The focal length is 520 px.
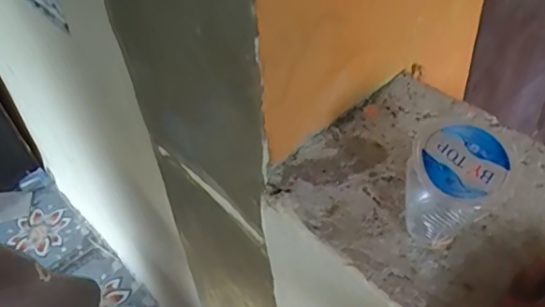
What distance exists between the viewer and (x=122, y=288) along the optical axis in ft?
5.50

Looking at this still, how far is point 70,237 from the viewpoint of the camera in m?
1.87

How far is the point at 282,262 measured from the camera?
0.53m

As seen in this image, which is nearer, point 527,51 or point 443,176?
point 443,176

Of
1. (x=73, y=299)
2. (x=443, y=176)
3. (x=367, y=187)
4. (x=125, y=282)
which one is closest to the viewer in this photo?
(x=443, y=176)

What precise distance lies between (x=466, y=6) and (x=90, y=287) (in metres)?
0.74

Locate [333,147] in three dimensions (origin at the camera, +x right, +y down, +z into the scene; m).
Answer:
(0.058, -0.006, 0.499)

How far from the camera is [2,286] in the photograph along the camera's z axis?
33.43 inches

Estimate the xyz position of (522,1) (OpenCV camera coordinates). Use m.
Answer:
(0.502, -0.305, 1.048)

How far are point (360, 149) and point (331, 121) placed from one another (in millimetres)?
41

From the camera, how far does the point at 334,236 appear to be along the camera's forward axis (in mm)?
425

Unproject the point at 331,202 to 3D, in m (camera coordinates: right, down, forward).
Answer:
(0.051, 0.042, 0.452)

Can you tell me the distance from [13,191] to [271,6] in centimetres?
192.4

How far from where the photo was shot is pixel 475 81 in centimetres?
107.8

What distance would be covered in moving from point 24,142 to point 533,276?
6.748ft

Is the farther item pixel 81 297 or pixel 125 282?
pixel 125 282

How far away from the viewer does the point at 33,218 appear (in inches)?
74.61

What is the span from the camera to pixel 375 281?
0.39 meters

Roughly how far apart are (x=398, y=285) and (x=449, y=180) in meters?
0.09

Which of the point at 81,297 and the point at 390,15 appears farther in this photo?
the point at 81,297

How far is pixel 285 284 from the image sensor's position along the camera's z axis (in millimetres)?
565

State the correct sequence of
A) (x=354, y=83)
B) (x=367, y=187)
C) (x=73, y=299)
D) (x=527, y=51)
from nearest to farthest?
(x=367, y=187)
(x=354, y=83)
(x=73, y=299)
(x=527, y=51)

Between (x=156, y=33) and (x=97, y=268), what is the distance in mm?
1273
